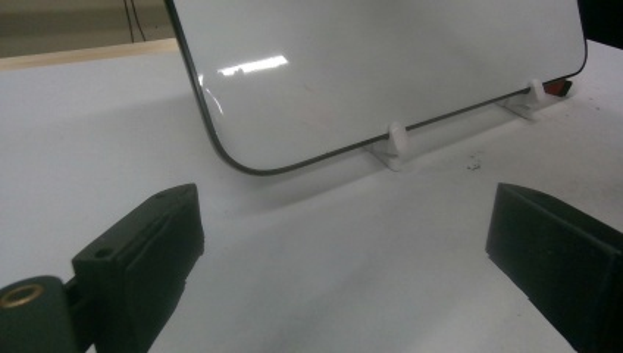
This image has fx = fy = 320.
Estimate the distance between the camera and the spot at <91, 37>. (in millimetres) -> 1149mm
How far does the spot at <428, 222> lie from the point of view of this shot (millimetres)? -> 203mm
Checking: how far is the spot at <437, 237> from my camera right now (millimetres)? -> 195mm
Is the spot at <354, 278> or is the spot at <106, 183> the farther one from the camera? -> the spot at <106, 183>
